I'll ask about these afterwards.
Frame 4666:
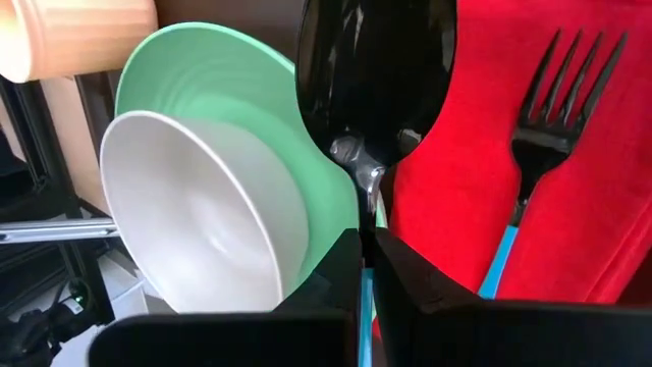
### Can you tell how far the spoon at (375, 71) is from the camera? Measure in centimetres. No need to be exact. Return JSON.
{"value_cm": 8}

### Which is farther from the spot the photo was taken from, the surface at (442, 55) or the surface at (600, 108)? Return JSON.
{"value": "surface at (600, 108)"}

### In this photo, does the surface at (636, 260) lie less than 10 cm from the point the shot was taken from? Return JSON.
{"value": false}

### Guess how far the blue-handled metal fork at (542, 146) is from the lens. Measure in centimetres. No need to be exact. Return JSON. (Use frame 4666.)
{"value_cm": 15}

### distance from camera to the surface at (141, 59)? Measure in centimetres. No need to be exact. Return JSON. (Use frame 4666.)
{"value_cm": 23}

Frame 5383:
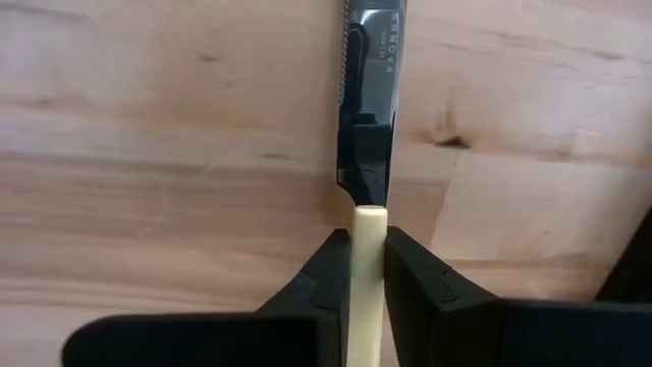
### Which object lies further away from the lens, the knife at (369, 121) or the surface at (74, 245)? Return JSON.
{"value": "surface at (74, 245)"}

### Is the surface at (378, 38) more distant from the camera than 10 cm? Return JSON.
{"value": false}

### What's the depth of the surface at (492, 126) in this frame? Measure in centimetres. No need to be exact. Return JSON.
{"value_cm": 11}

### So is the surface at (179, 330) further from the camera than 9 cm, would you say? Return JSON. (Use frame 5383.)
{"value": false}

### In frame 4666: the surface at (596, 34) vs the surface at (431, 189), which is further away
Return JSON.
{"value": "surface at (431, 189)"}

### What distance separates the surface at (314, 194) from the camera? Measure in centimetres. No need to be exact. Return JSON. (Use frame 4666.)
{"value_cm": 23}

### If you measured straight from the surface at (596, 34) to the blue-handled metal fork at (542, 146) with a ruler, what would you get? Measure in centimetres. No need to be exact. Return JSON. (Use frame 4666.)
{"value_cm": 5}

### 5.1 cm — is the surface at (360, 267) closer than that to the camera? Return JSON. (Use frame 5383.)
{"value": false}

